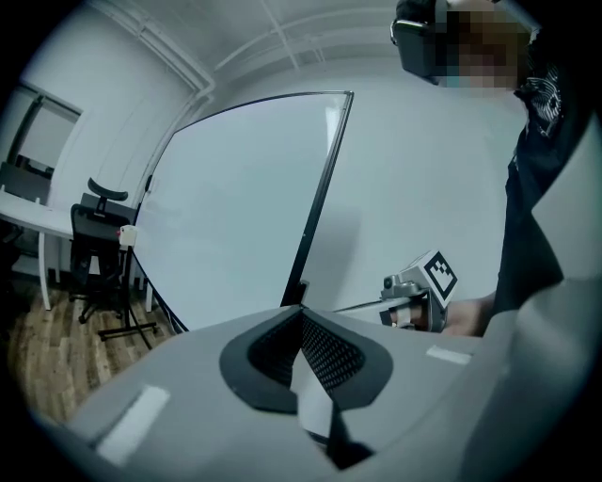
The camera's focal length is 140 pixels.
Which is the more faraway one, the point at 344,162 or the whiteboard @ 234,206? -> the point at 344,162
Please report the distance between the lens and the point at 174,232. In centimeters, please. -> 44.6 cm
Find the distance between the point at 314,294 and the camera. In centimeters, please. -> 65.1 cm
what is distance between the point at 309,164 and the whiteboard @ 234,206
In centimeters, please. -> 22.9 cm
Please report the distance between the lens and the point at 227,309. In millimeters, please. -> 318 mm
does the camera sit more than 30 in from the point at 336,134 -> no
